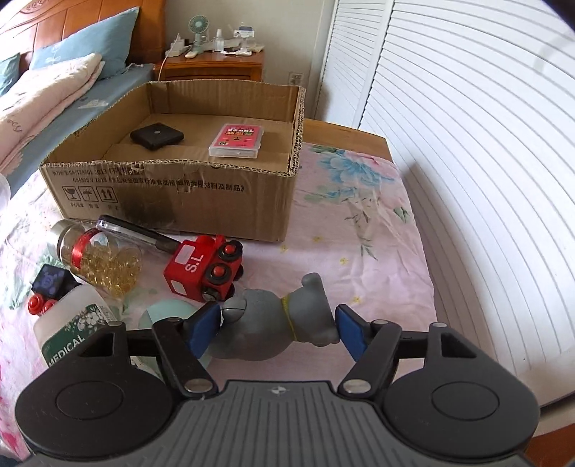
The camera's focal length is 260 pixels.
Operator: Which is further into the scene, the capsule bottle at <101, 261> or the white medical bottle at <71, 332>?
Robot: The capsule bottle lies farther out.
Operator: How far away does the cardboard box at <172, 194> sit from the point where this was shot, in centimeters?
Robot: Its depth is about 19.7 centimeters.
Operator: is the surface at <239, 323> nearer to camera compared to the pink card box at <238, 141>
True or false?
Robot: True.
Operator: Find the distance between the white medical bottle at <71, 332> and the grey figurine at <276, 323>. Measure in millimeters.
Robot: Best guess: 131 millimeters.
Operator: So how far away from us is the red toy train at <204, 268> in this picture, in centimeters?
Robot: The depth is 18.7 centimeters.
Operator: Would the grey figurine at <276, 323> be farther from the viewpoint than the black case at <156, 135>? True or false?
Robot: False.
